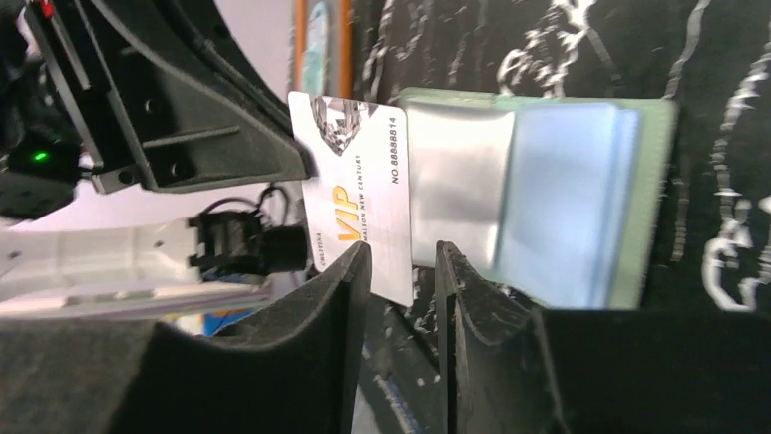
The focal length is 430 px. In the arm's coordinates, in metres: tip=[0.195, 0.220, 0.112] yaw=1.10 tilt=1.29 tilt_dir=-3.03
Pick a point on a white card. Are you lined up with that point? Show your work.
White card: pixel (350, 132)
Where the gripper would land if it went straight down: (581, 243)
Offset right in the image ≈ -0.022 m
Offset up in the image ≈ 0.044 m
Image right, in the arm's axes = (cos(yaw), sin(yaw)) = (cos(1.10), sin(1.10)) = (0.454, 0.891)
Image up, in the arm's axes = (-sin(yaw), cos(yaw)) = (-0.891, 0.454)
Move = offset right × image right + offset up × image up = -0.022 × (0.454, 0.891) + 0.044 × (-0.891, 0.454) = (-0.049, 0.000) m
New position = tip + move = (0.195, 0.220) + (-0.049, 0.000) = (0.146, 0.220) m
Distance to move = √((-0.049)² + 0.000²) = 0.049 m
Lined up (within 0.02 m)? 0.049 ≥ 0.02, so no
